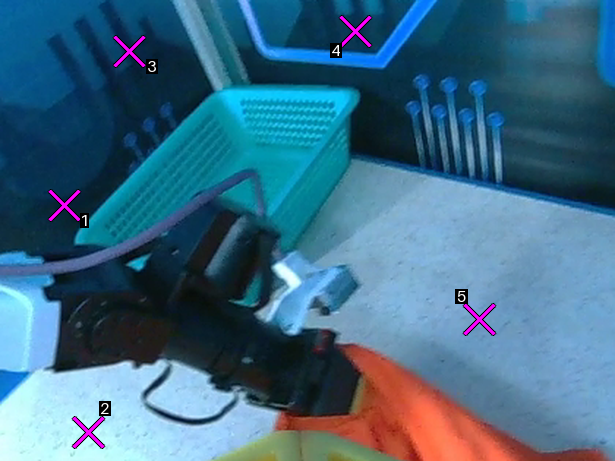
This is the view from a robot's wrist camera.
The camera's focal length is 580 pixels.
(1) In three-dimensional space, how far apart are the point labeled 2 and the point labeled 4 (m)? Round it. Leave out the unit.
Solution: 0.56
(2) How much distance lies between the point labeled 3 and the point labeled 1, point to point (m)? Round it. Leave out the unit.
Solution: 0.23
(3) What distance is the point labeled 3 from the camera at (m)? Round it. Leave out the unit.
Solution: 0.79
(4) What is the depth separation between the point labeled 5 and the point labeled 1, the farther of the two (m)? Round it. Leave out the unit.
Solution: 0.19
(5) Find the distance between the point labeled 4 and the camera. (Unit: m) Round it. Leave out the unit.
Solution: 0.71
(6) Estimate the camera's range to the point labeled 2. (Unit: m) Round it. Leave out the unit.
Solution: 0.62
